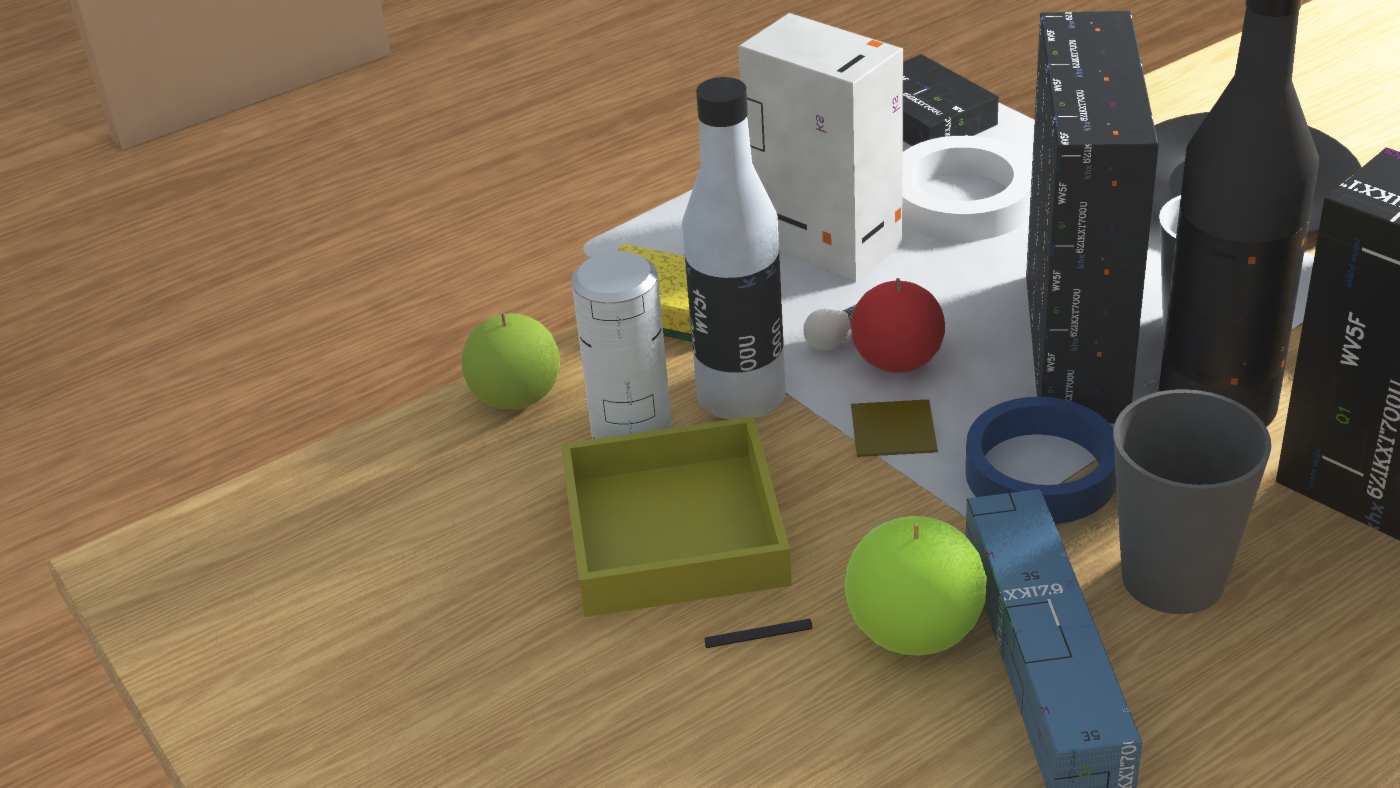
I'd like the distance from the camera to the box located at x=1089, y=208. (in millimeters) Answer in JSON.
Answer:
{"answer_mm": 1098}
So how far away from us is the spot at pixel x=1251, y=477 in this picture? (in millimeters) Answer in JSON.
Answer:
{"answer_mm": 995}
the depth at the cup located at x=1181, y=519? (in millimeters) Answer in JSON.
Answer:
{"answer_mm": 1009}
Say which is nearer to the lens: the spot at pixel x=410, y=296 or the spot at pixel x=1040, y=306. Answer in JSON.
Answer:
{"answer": "spot at pixel x=1040, y=306"}
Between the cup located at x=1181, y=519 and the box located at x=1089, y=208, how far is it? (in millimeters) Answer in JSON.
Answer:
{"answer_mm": 201}
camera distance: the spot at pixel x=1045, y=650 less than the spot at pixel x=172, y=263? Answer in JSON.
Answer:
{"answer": true}
